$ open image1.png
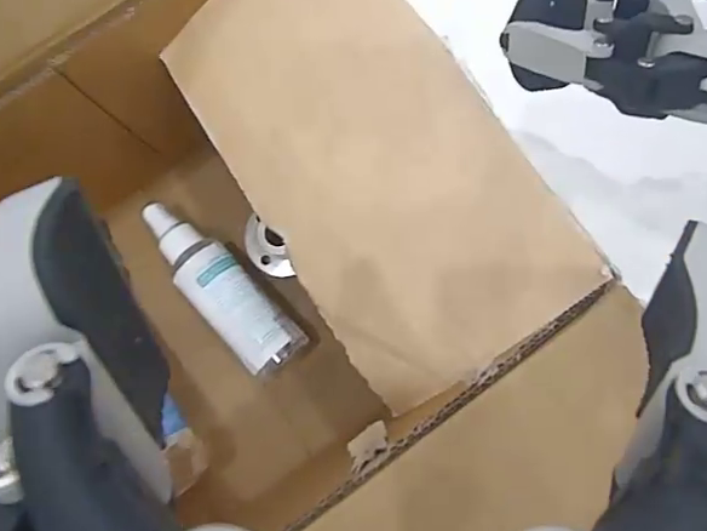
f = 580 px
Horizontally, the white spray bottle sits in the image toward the left.
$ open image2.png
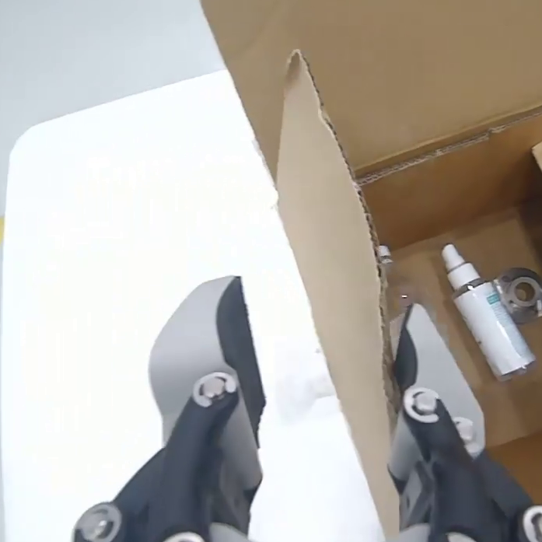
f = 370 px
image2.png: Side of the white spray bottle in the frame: right.
